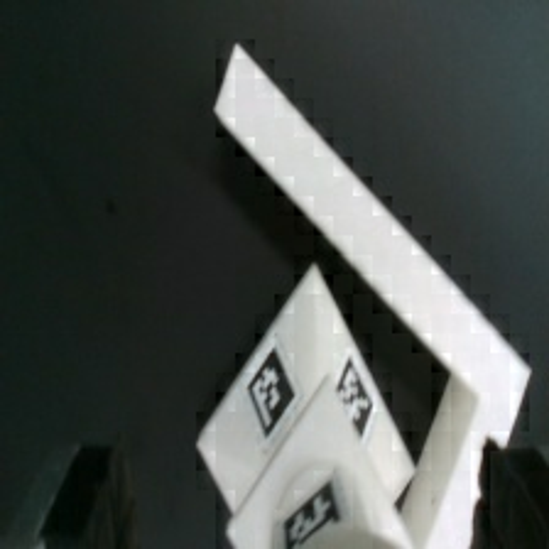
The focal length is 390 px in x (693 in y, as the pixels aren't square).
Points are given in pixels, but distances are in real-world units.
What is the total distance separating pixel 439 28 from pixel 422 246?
68mm

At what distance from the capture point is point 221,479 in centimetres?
21.0

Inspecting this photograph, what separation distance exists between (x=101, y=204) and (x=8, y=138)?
52 millimetres

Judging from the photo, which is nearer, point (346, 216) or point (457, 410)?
point (346, 216)

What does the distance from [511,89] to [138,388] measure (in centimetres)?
22.8

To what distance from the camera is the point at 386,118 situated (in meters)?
0.214

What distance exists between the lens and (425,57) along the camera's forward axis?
21.3 centimetres

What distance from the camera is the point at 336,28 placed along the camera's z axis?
0.210 meters

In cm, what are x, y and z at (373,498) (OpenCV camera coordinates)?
(3.8, 5.2, 15.6)

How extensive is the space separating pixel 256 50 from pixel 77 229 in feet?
0.364

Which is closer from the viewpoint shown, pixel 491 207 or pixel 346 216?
pixel 346 216

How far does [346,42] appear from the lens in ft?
0.692

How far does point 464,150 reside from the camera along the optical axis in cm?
21.7

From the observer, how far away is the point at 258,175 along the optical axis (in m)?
0.212

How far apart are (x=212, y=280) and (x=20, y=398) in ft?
0.365

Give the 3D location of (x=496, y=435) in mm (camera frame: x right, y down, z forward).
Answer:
(110, 47, 197)

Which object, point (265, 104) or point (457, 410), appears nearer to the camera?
point (265, 104)

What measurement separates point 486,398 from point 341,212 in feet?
0.299

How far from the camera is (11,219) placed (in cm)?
20.8

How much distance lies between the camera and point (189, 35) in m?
0.207

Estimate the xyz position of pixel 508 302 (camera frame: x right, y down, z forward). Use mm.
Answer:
(132, 10, 222)
